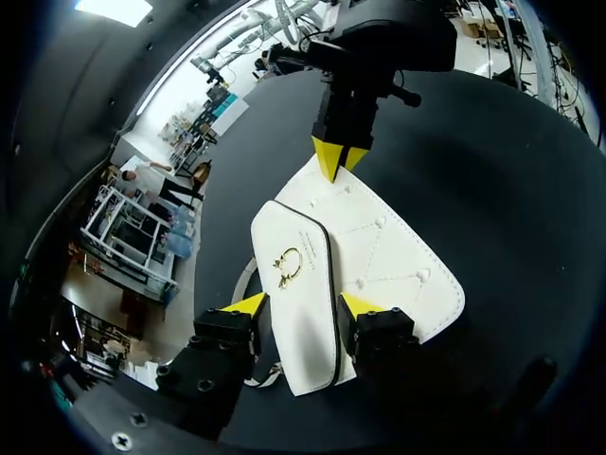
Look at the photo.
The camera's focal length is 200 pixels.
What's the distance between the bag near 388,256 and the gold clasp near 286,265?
Approximately 0.086 m.
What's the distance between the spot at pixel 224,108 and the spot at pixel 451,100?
Approximately 2.275 m.
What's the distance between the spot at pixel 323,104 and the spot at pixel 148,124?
Approximately 6.589 m.
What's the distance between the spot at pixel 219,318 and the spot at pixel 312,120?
Approximately 0.439 m.
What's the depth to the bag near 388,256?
Approximately 0.118 m.
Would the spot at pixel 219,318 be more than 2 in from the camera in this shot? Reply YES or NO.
YES.
